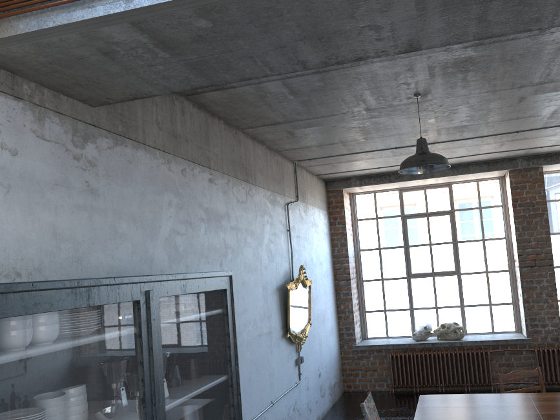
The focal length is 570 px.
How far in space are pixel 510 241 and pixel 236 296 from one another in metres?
6.50

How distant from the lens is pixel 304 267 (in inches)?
338

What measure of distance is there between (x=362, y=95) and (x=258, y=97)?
1019 millimetres

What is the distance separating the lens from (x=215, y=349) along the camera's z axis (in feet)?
12.7

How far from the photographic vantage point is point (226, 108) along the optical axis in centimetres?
568

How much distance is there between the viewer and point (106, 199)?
12.5 ft

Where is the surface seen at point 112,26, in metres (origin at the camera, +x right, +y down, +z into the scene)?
(-0.76, -0.83, 2.65)

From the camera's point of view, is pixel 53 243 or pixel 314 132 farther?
pixel 314 132

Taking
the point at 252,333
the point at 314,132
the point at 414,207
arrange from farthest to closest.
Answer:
the point at 414,207 > the point at 314,132 > the point at 252,333

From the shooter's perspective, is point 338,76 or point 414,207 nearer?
point 338,76

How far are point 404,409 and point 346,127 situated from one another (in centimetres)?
462

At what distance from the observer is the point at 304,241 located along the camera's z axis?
8.73m

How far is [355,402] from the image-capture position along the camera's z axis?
947 cm

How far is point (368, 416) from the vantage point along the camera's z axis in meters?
5.19

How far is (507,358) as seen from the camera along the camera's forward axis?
9.58m

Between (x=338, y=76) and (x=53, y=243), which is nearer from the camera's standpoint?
(x=53, y=243)

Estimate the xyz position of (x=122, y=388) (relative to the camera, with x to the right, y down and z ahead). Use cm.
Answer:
(-77, 87, 278)

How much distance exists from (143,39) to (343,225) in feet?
26.5

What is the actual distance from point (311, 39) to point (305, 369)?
19.7 feet

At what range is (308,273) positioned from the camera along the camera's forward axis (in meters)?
8.75

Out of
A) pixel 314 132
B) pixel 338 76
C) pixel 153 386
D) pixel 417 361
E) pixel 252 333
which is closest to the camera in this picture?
pixel 153 386

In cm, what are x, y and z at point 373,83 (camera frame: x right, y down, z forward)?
(85, -115, 523)

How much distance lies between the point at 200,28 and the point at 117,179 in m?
1.60
